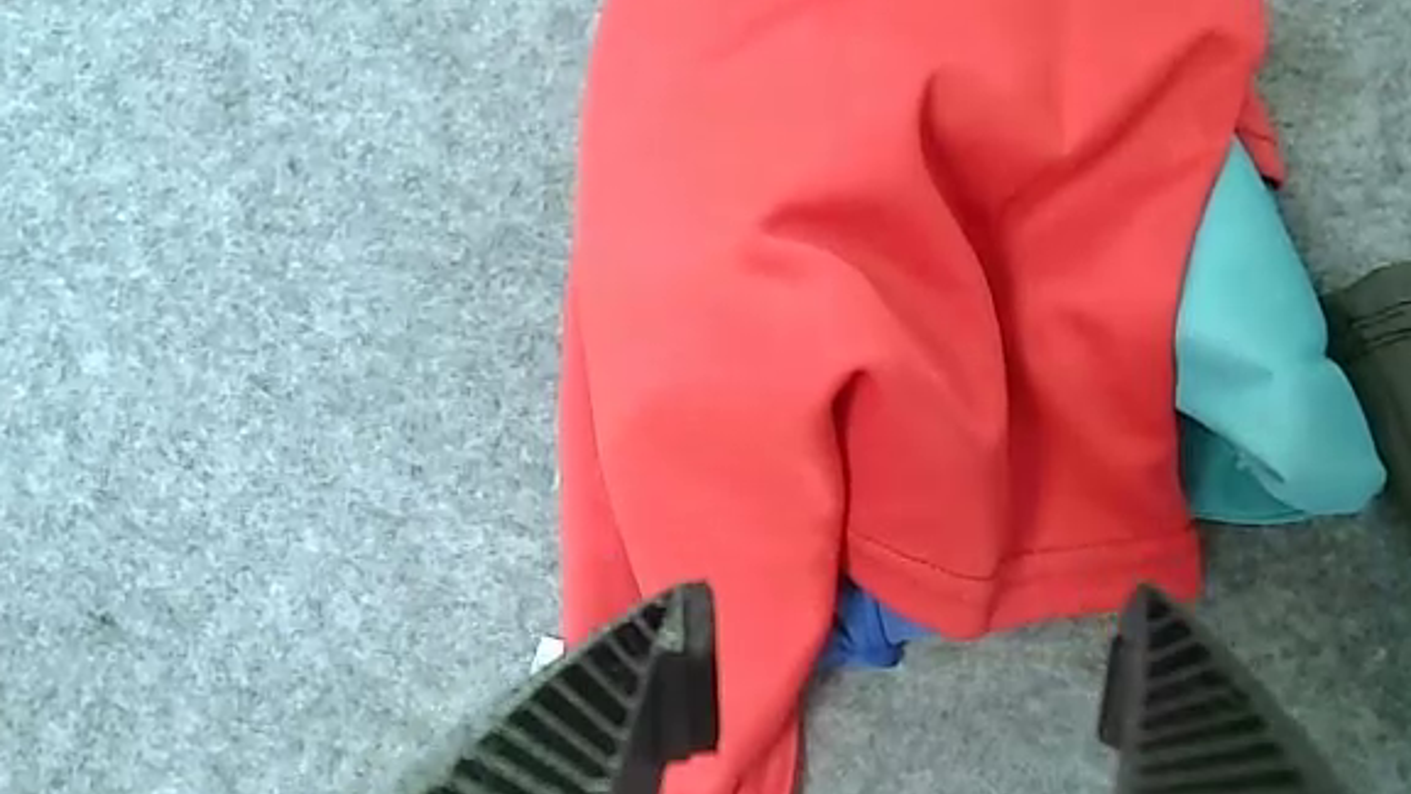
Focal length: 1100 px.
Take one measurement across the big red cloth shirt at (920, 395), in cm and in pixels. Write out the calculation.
Real span ≈ 15.3 cm
Edge pixels: (563, 378), (1172, 408)
Apparent span = √((1172 − 563)² + (408 − 378)²) = 610 px
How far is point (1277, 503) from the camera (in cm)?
25.2
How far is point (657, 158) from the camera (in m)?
0.239
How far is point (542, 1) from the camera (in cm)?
33.6
